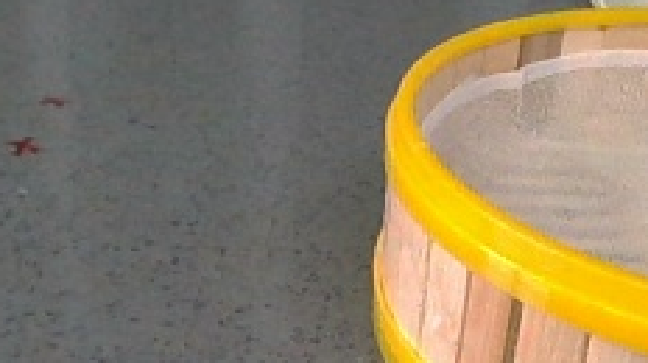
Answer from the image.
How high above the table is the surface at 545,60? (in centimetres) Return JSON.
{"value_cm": 5.5}
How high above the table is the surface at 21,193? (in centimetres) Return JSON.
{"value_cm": 0.0}
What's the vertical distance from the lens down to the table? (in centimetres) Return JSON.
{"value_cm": 17.9}
